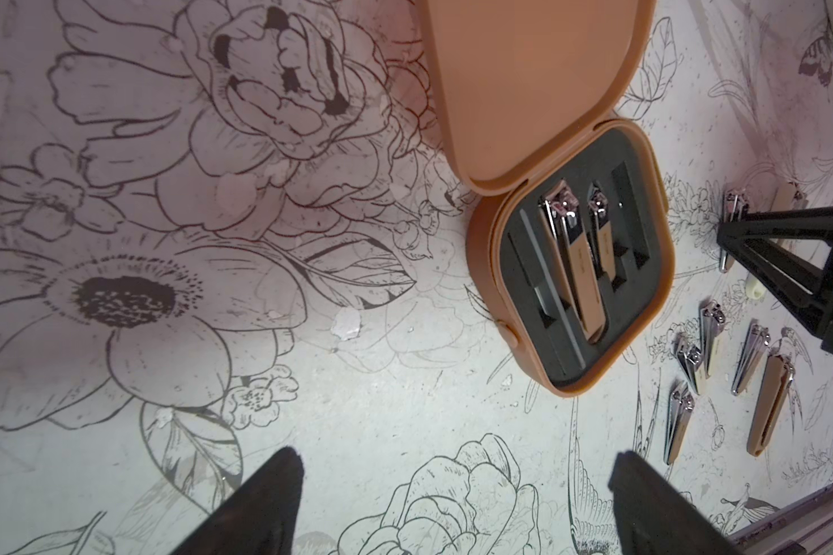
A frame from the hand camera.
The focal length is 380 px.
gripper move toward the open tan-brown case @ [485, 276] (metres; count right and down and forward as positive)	[0.01, -0.01, 0.08]
